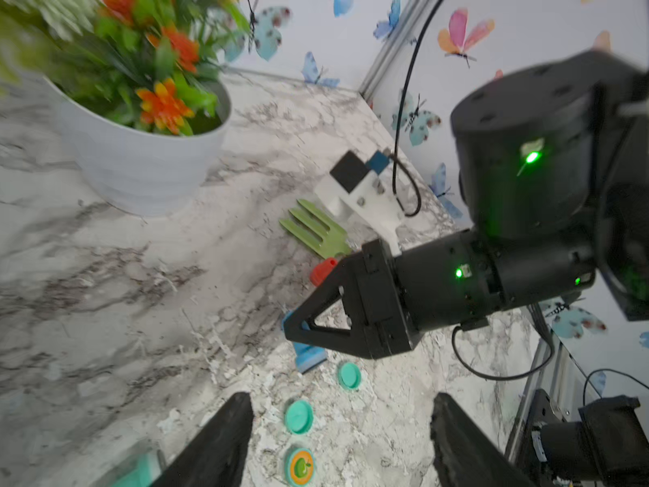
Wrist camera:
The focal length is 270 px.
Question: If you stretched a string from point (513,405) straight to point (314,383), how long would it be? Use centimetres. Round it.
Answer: roughly 35 cm

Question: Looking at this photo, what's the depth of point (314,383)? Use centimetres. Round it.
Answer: Around 28 cm.

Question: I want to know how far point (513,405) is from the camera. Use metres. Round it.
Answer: Roughly 0.41 m.

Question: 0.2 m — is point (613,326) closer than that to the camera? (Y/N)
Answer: N

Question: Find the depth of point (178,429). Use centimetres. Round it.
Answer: Approximately 21 cm.

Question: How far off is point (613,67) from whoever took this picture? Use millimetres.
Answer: Around 90 mm.

